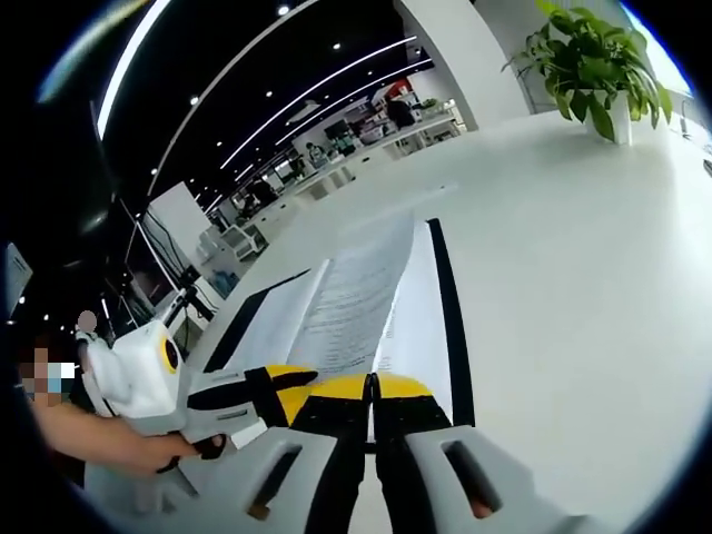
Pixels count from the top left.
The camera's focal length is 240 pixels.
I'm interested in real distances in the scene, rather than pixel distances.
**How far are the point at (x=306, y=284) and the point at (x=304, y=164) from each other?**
Approx. 592.6 cm

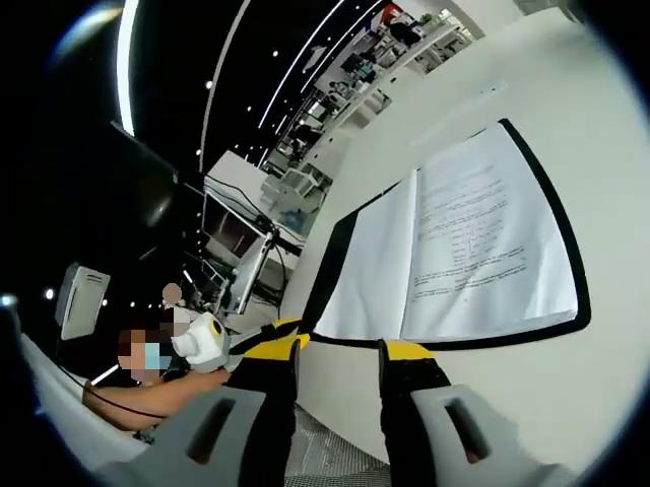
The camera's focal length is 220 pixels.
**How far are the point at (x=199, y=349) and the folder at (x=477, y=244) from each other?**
Approx. 36.7 cm

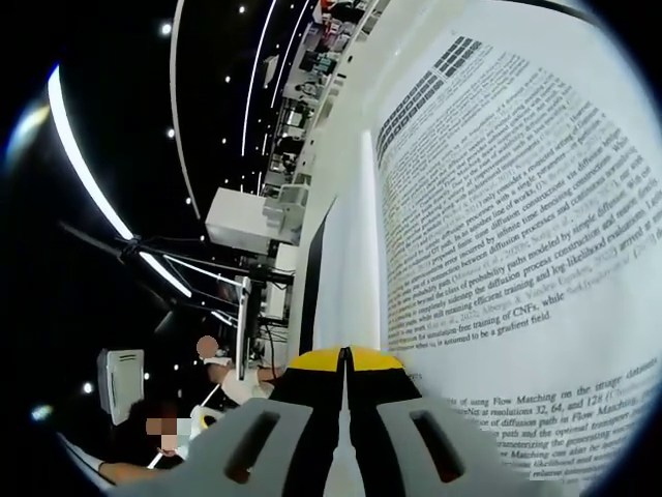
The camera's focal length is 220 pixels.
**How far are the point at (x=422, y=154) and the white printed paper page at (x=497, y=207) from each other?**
Approx. 6.1 cm

